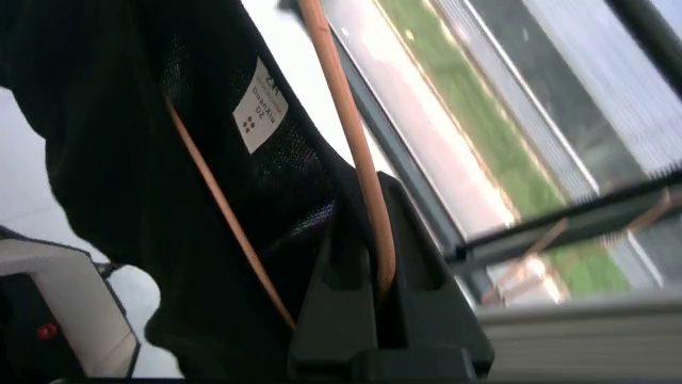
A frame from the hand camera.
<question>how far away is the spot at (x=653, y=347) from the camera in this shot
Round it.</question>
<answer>91 cm.</answer>
